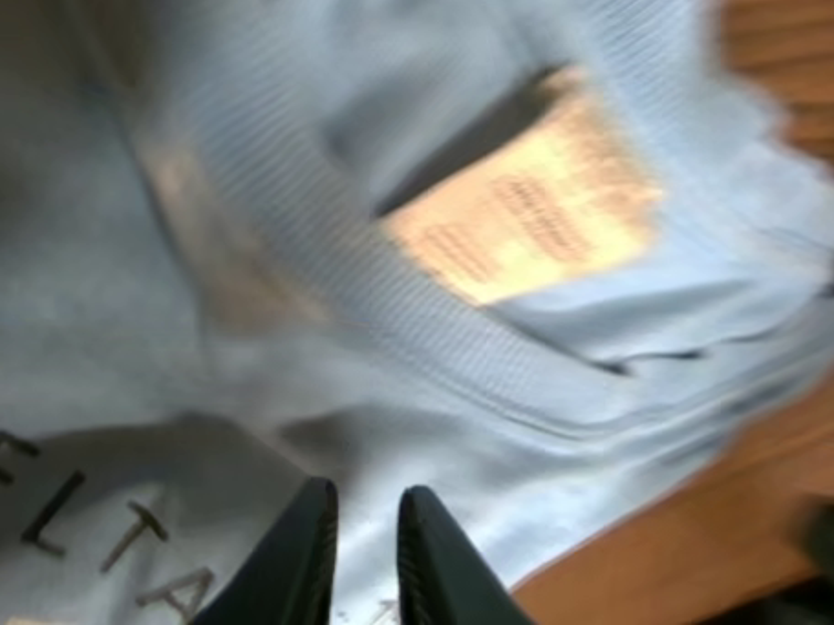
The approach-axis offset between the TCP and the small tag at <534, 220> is 5.9 cm.
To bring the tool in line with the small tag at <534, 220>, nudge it right.
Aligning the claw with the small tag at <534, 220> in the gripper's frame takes 3.8 cm to the right and 2.9 cm up.
